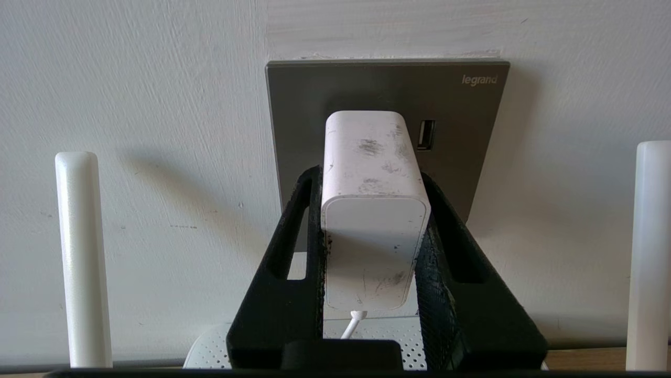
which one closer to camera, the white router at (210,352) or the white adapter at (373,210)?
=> That would be the white adapter.
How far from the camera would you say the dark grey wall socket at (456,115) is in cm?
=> Looks like 13.0 cm.
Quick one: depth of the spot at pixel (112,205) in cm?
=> 15.6 cm from the camera.
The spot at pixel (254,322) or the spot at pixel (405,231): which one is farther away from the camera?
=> The spot at pixel (405,231) is the farther one.
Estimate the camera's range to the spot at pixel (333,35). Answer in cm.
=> Maybe 12.2 cm.
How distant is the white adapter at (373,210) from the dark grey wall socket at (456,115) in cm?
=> Best guess: 6.2 cm.
